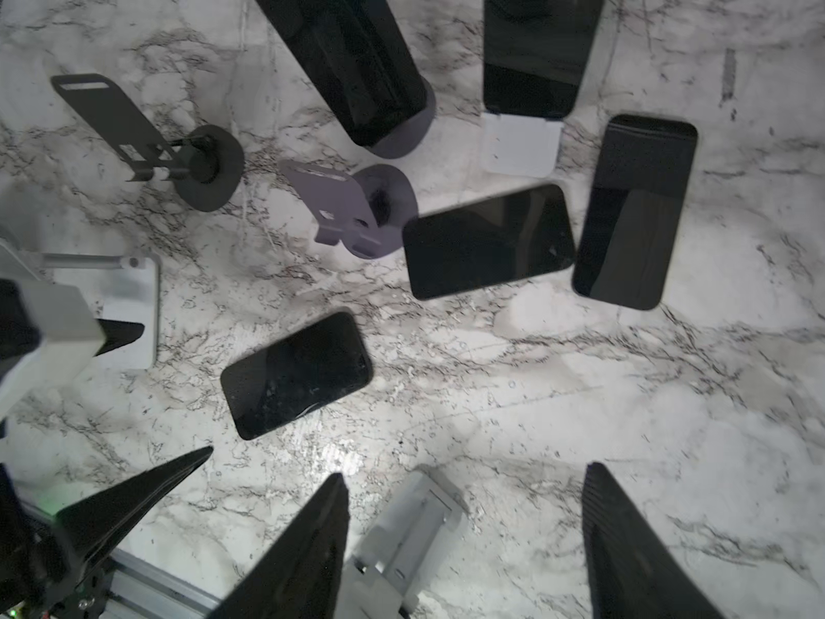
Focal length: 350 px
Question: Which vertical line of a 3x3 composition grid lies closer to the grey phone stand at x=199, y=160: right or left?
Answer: Left

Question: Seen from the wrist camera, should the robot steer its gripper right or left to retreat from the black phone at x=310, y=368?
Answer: Right

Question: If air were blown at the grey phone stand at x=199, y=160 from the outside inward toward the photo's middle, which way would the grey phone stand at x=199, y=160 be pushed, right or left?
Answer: Right

